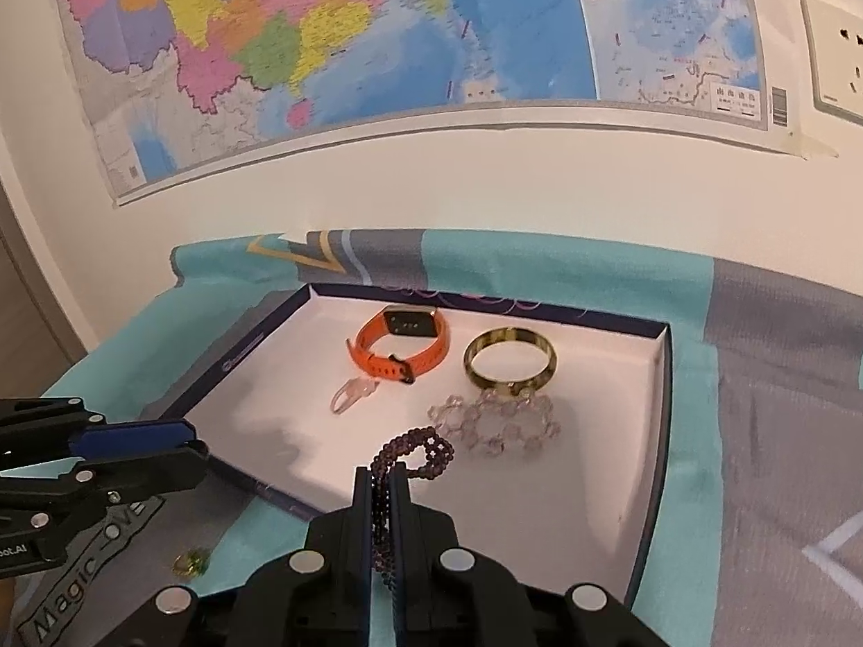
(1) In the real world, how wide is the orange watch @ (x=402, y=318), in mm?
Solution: 69 mm
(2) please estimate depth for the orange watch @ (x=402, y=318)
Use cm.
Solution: 31.5 cm
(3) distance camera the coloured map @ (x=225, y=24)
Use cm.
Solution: 31.7 cm
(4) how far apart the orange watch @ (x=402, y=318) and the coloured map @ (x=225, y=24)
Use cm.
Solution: 37.6 cm
